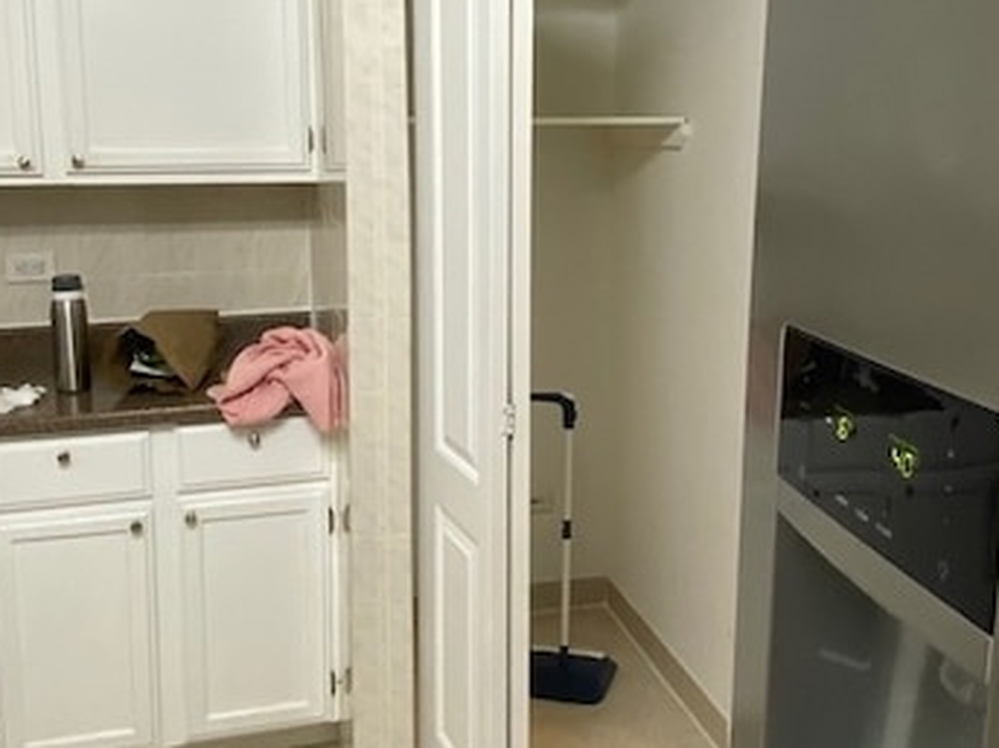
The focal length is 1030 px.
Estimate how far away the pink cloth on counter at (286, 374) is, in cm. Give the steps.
Edges: (209, 395), (347, 395)
Physical size ≈ 30.7 cm
Apparent size = 347 - 209 = 138 px
Distance from the camera = focal length × physical size / apparent size = 1030 × 30.7 / 138 = 229.1 cm
